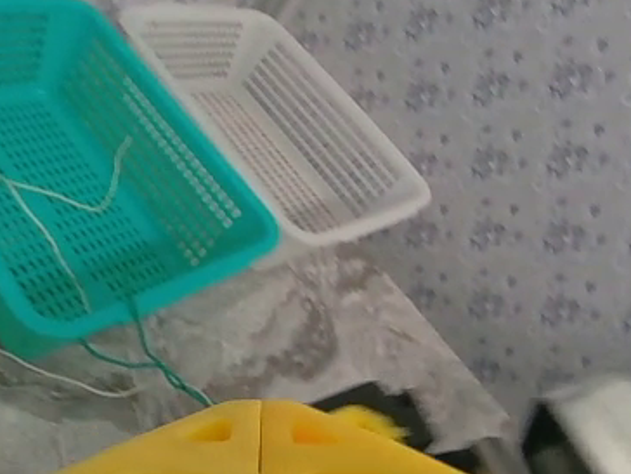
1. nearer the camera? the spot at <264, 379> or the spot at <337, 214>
The spot at <264, 379> is in front.
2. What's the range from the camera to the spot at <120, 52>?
It's roughly 65.7 centimetres from the lens.
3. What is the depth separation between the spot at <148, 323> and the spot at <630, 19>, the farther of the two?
About 9.5 centimetres.
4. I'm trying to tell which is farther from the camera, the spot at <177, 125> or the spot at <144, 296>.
The spot at <177, 125> is further away.
